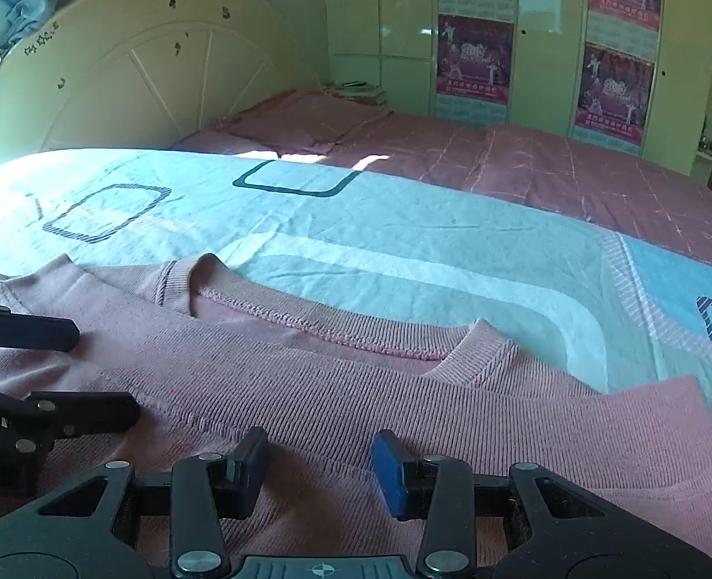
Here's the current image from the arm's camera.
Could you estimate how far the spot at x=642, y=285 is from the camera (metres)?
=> Roughly 0.260 m.
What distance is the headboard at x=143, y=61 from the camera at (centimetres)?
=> Roughly 100.3 cm.
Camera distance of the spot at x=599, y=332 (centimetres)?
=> Roughly 22.1 cm.
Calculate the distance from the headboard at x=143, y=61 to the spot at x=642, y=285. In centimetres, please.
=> Roughly 129.8 cm.
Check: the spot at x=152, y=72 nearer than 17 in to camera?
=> No.
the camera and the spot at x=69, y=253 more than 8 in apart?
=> Yes.
